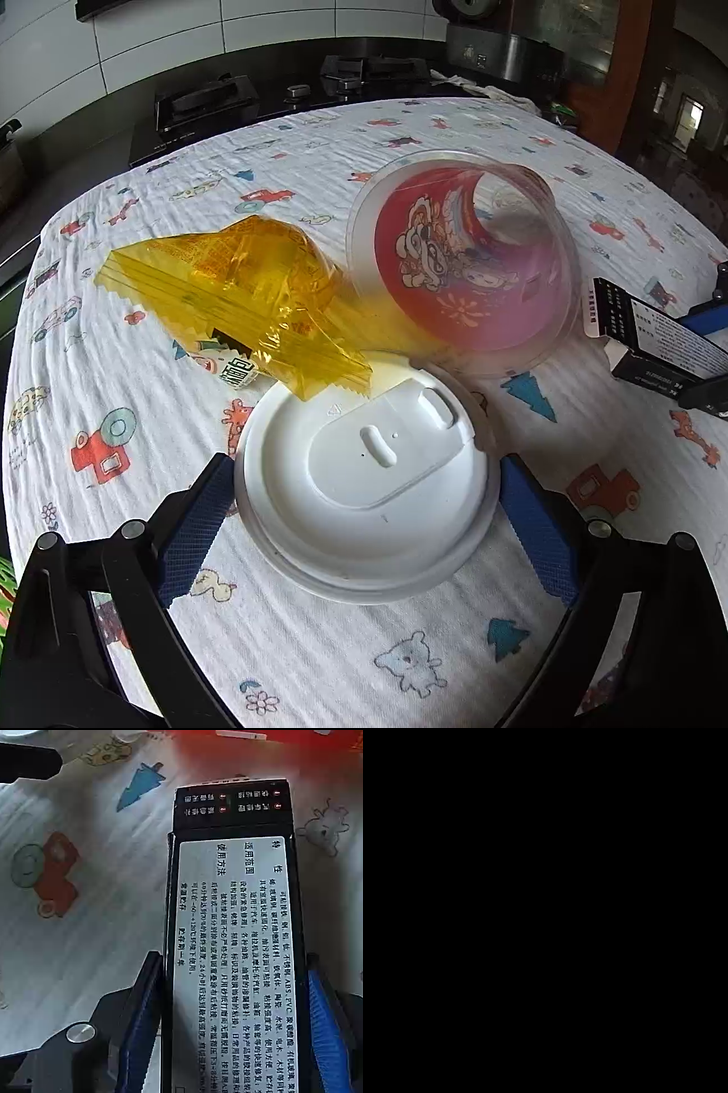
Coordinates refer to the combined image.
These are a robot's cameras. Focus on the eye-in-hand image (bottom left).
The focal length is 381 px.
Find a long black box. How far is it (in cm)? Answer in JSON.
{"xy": [236, 941], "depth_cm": 11.3}
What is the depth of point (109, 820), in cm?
17.0
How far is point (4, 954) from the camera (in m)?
0.143
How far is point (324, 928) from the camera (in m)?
0.139
